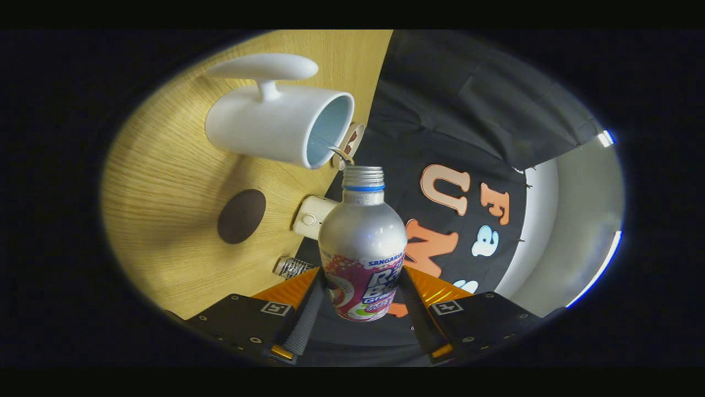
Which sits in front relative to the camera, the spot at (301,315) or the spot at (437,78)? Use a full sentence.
Looking at the spot at (301,315) and the spot at (437,78), what sits nearer the lens is the spot at (301,315).
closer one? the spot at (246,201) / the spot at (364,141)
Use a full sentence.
Checking the spot at (246,201) against the spot at (364,141), the one with less depth is the spot at (246,201).
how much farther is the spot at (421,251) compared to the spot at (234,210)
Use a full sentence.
Depth-wise, the spot at (421,251) exceeds the spot at (234,210) by 23 in.
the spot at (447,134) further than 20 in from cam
Yes
